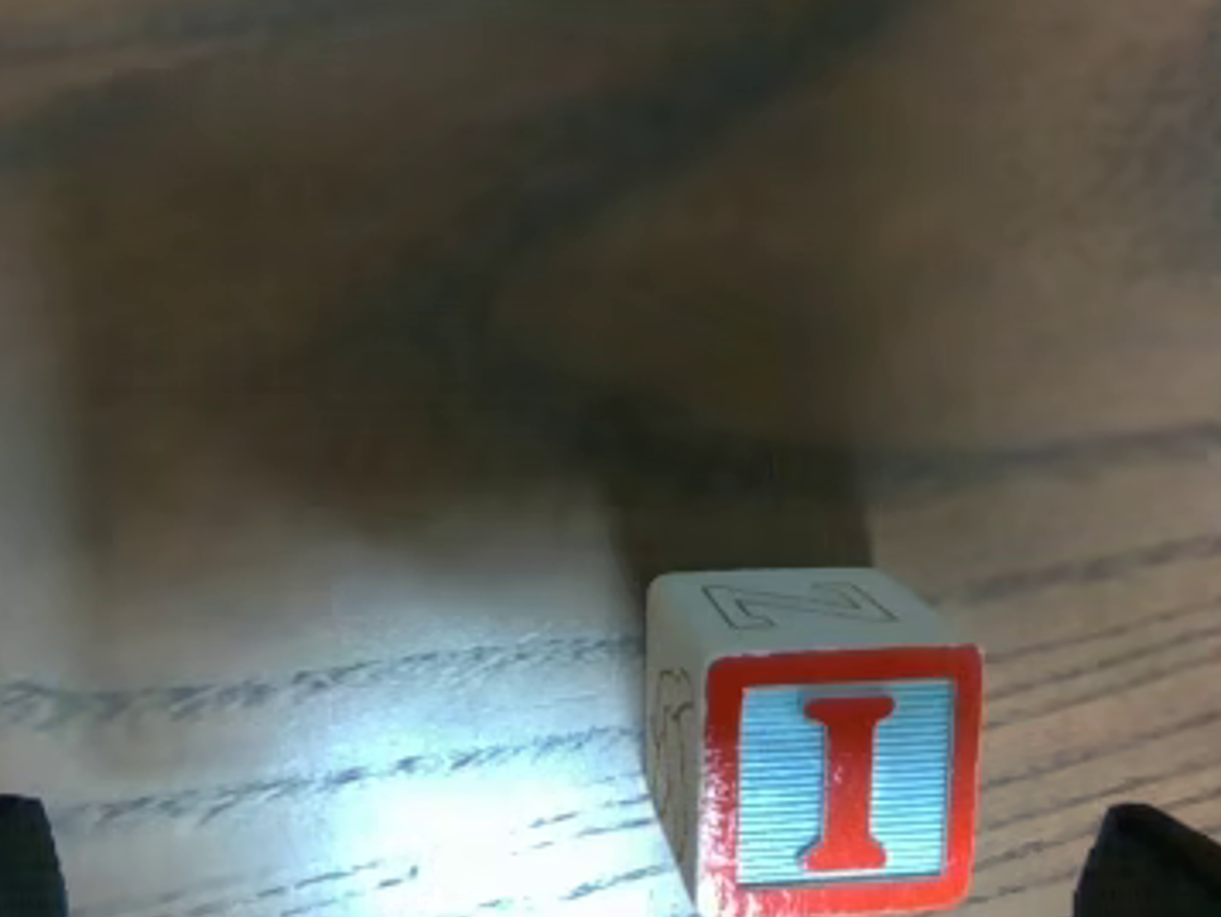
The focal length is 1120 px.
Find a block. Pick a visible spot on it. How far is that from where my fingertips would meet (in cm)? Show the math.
Where the fingertips would meet: at (548, 860), depth ≈ 9.5 cm
Block: at (812, 686), depth ≈ 10.9 cm
Forward = object depth - fingertip depth = 10.9 - 9.5 = 1.4 cm
Right of the fingertips ≈ 2.6 cm
Down from the fingertips ≈ -1.2 cm
Distance = √(forward² + right² + down²) = √(1.4² + 2.6² + (-1.2)²) = 3.2 cm
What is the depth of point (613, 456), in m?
0.135
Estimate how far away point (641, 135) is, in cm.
12.9
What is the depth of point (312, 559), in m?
0.133
